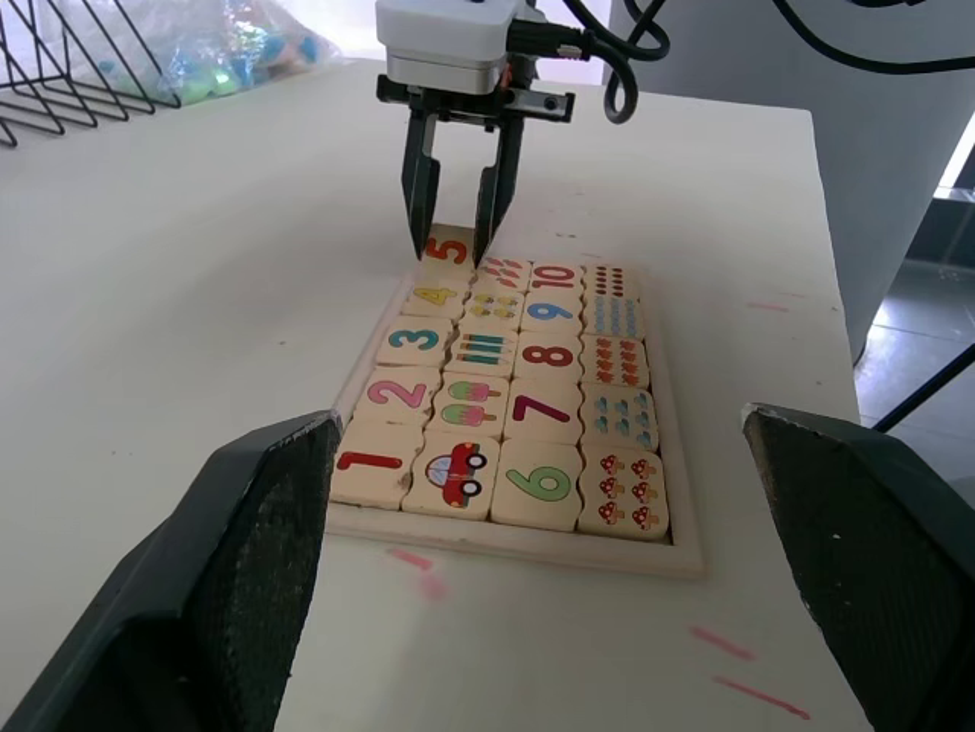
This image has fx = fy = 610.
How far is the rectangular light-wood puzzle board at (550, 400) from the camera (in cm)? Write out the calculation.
True size ≈ 12.9 cm
Edges: (350, 374), (675, 417)
Apparent size = √((675 − 350)² + (417 − 374)²) = 328 px
Distance from the camera = focal length × true size / apparent size = 610 × 12.9 / 328 = 24.0 cm
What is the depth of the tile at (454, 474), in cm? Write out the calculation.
True size ≈ 2.7 cm
Edges: (413, 469), (495, 480)
Apparent size = √((495 − 413)² + (480 − 469)²) = 83 px
Distance from the camera = focal length × true size / apparent size = 610 × 2.7 / 83 = 19.8 cm
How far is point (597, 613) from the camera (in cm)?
16.7
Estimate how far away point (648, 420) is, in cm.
22.8
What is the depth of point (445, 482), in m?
0.198
